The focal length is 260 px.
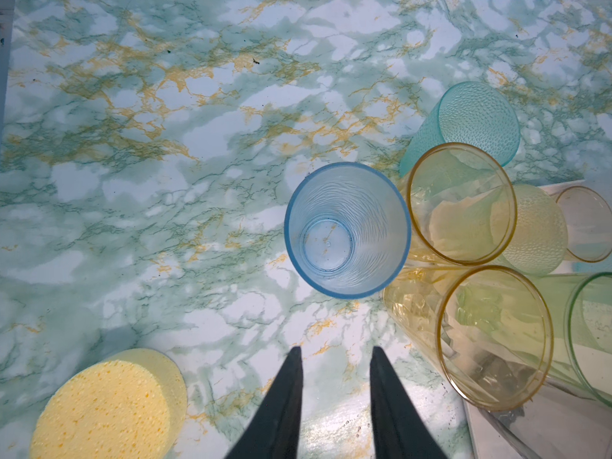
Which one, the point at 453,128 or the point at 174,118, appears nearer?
the point at 453,128

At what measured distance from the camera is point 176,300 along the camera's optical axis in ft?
0.960

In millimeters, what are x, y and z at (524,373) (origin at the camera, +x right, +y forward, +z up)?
(149, 164, -92)

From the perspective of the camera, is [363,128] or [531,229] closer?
[531,229]

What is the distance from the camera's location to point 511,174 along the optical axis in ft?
1.046

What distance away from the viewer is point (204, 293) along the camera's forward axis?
294 mm

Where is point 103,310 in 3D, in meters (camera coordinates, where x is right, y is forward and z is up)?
(-0.200, 0.290, -0.074)

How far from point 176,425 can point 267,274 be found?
5.76 inches

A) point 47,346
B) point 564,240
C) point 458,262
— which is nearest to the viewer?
point 458,262

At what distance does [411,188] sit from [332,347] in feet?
0.633

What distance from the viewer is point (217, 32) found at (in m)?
0.333

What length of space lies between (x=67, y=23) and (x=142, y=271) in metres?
0.295

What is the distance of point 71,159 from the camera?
30.9cm

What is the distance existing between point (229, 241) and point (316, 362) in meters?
0.157

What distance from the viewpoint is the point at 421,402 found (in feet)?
0.928

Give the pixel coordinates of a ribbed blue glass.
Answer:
(347,230)

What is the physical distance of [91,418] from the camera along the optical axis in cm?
24.6

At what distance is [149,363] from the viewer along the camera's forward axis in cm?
26.2
